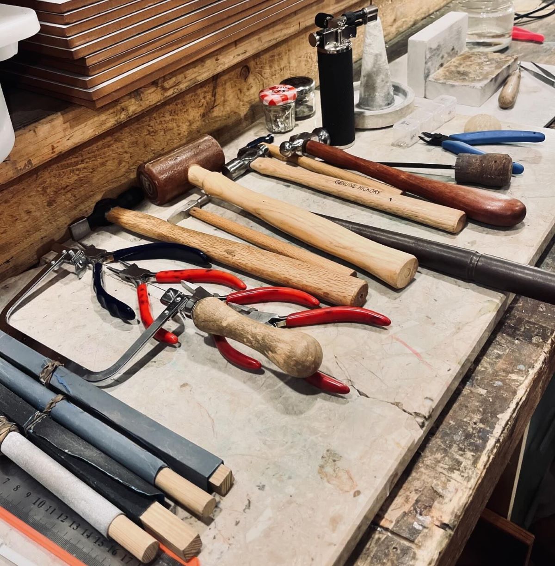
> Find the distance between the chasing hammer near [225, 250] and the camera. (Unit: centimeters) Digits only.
82.6
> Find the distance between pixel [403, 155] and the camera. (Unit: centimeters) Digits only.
96.8
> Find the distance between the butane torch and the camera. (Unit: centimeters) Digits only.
94.8
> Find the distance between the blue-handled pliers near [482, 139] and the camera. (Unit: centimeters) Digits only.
95.4
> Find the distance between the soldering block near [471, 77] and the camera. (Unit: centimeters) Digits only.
108.9
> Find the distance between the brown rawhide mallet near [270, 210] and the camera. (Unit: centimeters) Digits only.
86.3
